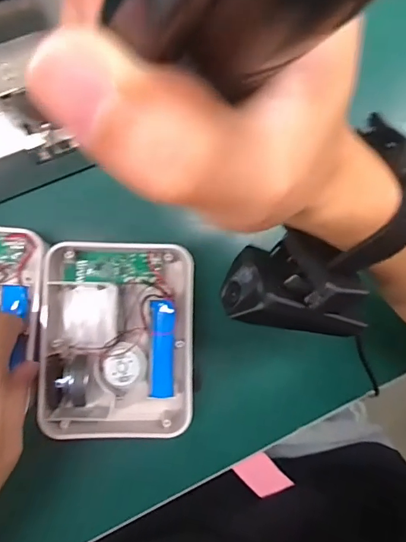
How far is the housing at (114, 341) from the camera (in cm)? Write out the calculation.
Edges: (114, 243), (114, 438)
Physical span ≈ 13.7 cm
Apparent span = 438 − 243 = 195 px
Focal length ≈ 470 px
Distance from the camera = focal length × physical span ÷ apparent span = 470 × 13.7 ÷ 195 = 33.0 cm
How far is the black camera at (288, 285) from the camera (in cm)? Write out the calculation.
Edges: (225, 275), (365, 297)
Physical span ≈ 6.4 cm
Apparent span = √((365 − 225)² + (297 − 275)²) = 142 px
Distance from the camera = focal length × physical span ÷ apparent span = 470 × 6.4 ÷ 142 = 21.2 cm
